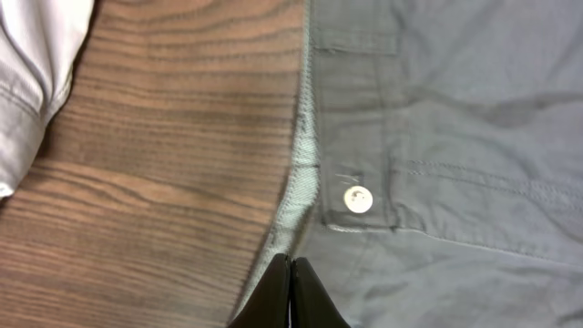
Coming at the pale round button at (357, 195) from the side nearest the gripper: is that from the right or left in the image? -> left
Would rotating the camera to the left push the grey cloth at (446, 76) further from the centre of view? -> yes
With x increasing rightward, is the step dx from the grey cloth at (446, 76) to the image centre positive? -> no
